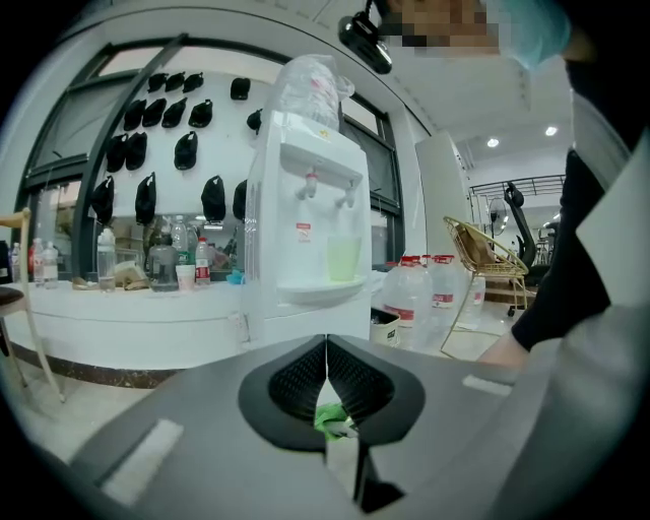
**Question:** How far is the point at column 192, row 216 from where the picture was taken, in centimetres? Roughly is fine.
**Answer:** ~67cm

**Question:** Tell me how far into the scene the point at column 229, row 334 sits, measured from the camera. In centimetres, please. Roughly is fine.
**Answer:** ~48cm

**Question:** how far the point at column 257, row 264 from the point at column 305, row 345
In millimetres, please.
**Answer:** ~214mm

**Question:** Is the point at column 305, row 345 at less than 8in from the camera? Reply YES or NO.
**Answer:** YES

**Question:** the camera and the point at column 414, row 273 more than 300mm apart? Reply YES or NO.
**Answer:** YES

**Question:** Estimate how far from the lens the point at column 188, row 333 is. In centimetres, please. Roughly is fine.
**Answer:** ~40cm

